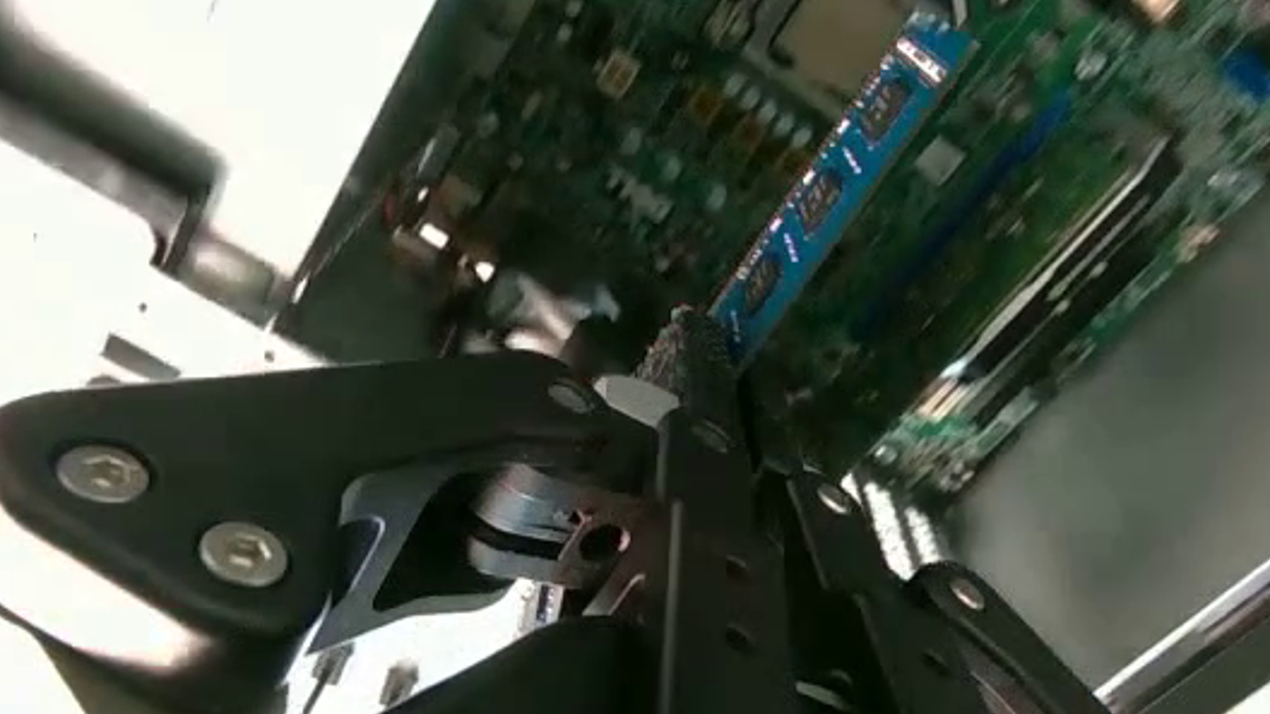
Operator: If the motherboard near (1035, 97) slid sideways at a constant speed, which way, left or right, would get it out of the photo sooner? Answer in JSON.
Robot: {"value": "right"}
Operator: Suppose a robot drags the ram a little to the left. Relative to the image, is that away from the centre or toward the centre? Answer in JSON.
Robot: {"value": "toward the centre"}
